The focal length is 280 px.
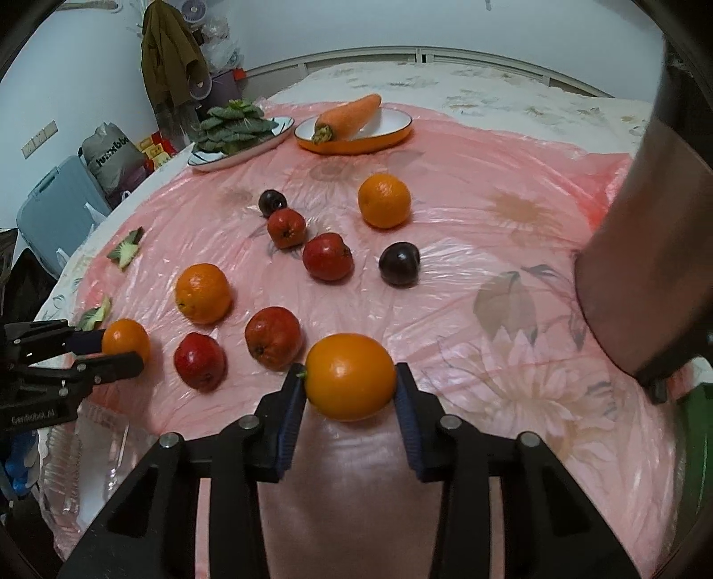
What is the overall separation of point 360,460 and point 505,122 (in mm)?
518

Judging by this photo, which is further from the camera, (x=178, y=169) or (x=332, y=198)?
(x=178, y=169)

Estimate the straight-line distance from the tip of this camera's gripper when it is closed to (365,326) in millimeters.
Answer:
37

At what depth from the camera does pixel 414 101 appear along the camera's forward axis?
1.401 ft

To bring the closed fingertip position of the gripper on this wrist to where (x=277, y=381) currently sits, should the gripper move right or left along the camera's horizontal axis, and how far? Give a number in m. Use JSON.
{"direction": "left", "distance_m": 0.041}

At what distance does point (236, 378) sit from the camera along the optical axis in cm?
14.9

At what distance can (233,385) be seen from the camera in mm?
146

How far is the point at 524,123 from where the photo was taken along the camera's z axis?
346mm

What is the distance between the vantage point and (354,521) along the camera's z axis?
0.093 metres

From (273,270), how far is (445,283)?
0.407 feet

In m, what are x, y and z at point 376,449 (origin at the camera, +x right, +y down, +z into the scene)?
(0.013, 0.070, 0.115)

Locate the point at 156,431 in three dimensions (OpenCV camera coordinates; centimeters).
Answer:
(-12.7, 8.8, 13.3)

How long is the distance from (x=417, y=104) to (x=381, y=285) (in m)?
0.441

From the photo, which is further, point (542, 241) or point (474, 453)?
point (542, 241)

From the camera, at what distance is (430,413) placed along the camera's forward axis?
83 mm

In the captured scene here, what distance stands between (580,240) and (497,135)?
0.671 feet

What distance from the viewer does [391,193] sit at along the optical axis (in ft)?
0.639

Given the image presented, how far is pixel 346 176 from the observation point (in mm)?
267

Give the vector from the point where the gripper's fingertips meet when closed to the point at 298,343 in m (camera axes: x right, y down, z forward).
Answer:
(-0.028, -0.013, 0.016)

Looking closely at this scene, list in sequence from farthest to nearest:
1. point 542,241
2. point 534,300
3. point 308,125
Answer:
1. point 308,125
2. point 542,241
3. point 534,300

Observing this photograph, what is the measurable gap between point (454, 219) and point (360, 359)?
0.527 feet

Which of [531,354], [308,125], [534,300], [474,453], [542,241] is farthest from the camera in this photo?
[308,125]

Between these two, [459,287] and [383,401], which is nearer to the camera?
[383,401]

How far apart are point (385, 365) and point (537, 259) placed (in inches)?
6.32

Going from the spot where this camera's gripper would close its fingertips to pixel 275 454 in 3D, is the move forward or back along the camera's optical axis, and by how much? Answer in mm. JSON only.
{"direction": "back", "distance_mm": 63}

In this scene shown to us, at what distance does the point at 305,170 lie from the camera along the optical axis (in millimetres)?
283

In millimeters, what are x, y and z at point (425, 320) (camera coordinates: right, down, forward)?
(45, 12, 156)
